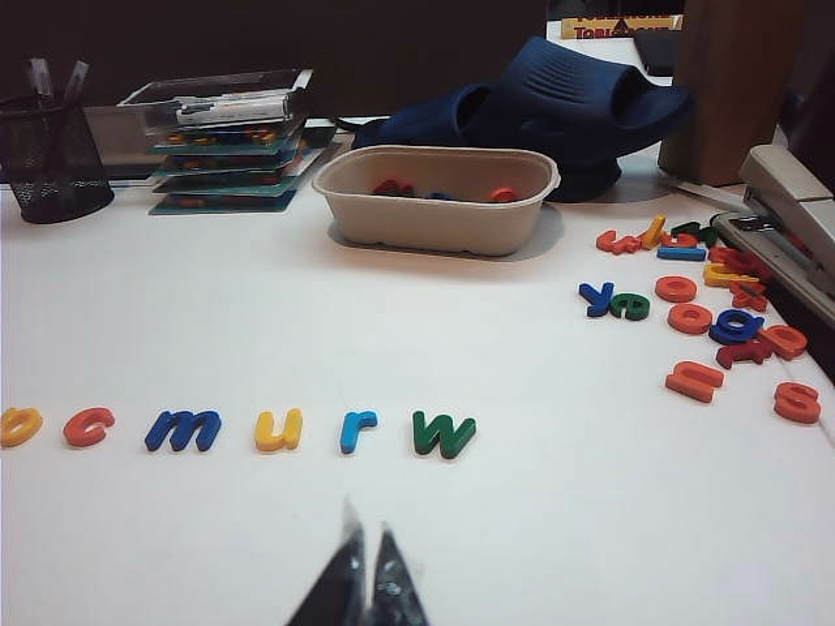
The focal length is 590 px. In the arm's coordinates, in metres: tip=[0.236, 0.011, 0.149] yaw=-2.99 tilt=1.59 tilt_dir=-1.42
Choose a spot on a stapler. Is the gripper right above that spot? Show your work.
Stapler: at (784, 224)
Spot straight below the gripper: below the picture
Gap right in the picture ≈ 0.235 m
Gap up in the picture ≈ 0.312 m
Picture right, in the arm's axes = (cos(yaw), sin(yaw)) = (cos(-2.99), sin(-2.99)) = (-0.989, -0.151)
Picture up, in the arm's axes = (-sin(yaw), cos(yaw)) = (0.151, -0.989)
Move = gap right × picture right + gap up × picture up = 0.235 × (-0.989, -0.151) + 0.312 × (0.151, -0.989) = (-0.185, -0.344) m
Goal = tip + move = (0.236, 0.011) + (-0.185, -0.344) = (0.051, -0.333) m
Distance to move = √((-0.185)² + (-0.344)²) = 0.391 m
Lined up (within 0.02 m)? 0.391 ≥ 0.02, so no
